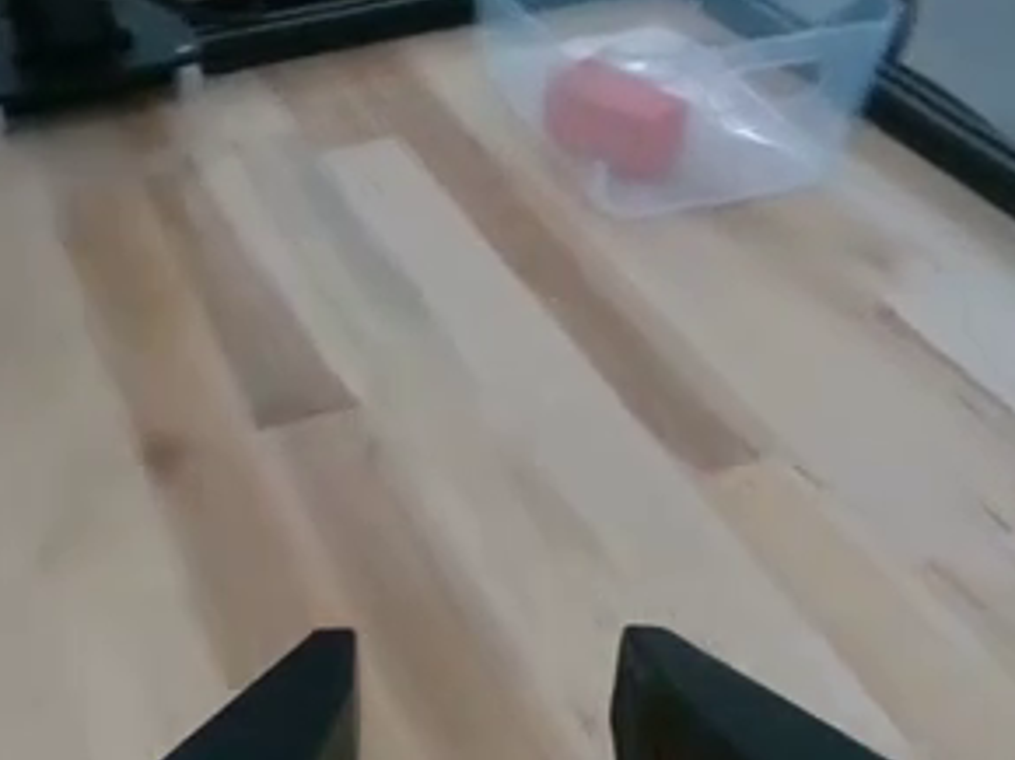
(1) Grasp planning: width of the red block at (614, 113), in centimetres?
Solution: 3.8
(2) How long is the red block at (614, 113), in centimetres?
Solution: 6.8
